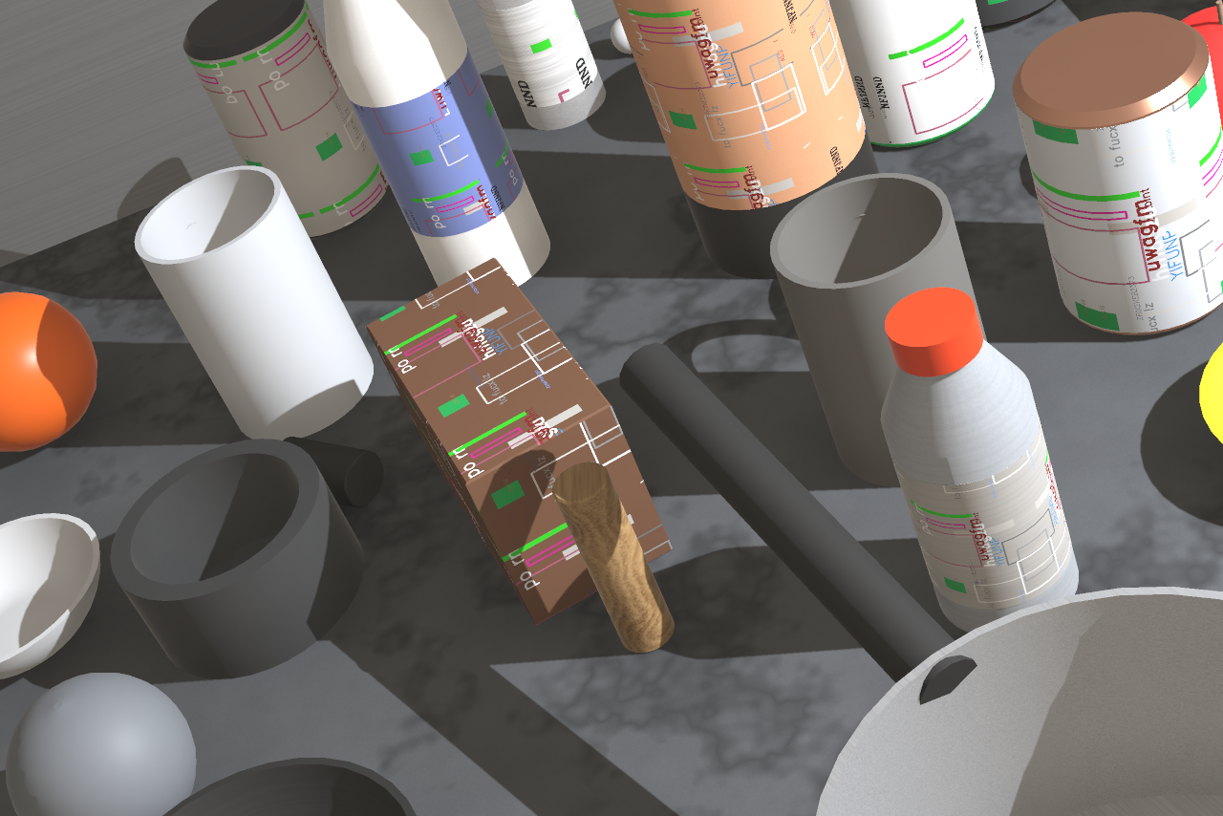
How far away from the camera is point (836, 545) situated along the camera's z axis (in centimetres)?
64.9

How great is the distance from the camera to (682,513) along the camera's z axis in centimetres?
84.3

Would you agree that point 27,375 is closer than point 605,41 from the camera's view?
Yes

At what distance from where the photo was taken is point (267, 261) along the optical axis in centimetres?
91.6

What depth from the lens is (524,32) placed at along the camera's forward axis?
106.6cm

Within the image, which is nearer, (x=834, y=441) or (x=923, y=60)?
(x=834, y=441)

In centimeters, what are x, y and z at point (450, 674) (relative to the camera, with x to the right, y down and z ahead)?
(-6.3, 10.5, 81.6)

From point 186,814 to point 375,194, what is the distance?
1.407 feet

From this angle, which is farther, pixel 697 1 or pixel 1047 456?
pixel 697 1

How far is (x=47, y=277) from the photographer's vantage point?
1162mm

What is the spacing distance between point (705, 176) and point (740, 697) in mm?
261

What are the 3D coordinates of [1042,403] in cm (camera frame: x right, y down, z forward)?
(17.1, -0.2, 82.3)

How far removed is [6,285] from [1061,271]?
0.620 meters

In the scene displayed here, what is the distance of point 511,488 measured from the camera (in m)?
0.782

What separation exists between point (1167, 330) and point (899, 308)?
18.6 centimetres

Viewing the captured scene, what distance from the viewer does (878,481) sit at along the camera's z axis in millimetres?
817

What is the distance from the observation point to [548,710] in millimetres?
784
